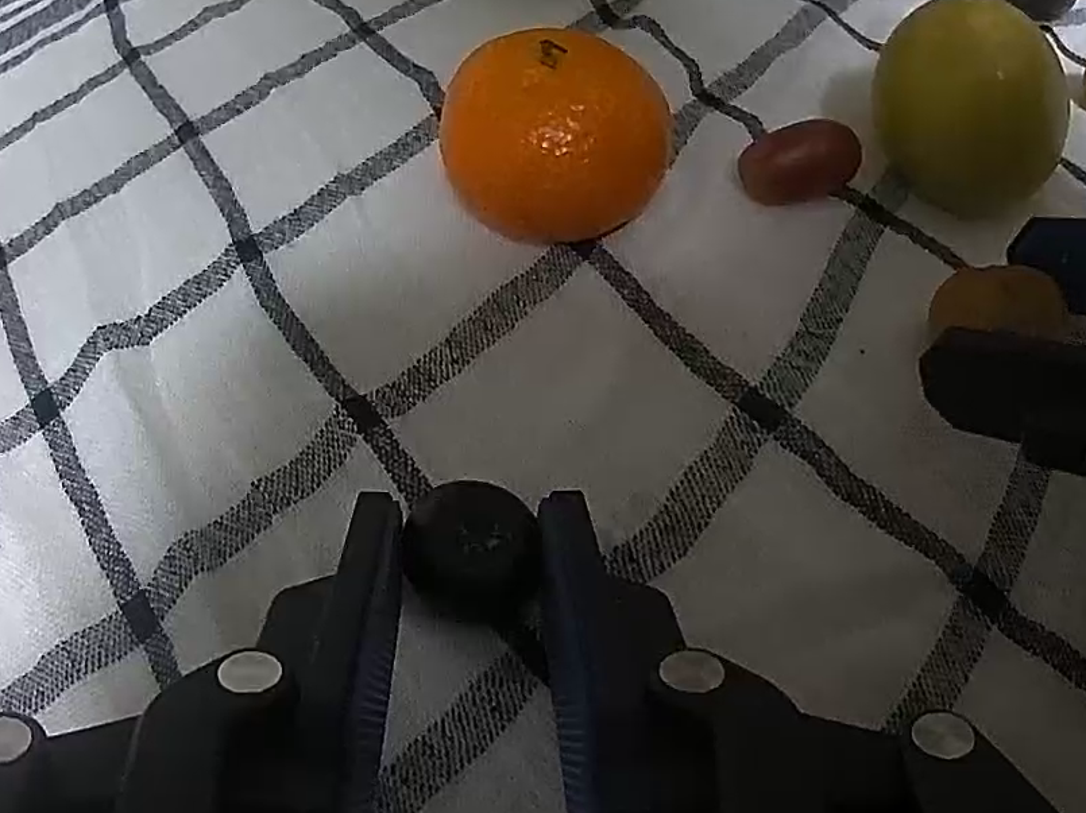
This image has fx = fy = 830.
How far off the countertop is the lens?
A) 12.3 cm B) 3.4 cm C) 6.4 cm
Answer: A) 12.3 cm
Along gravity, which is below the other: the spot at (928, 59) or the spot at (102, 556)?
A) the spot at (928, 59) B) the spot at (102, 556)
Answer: B) the spot at (102, 556)
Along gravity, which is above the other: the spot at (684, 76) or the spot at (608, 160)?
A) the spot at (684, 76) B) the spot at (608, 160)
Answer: B) the spot at (608, 160)
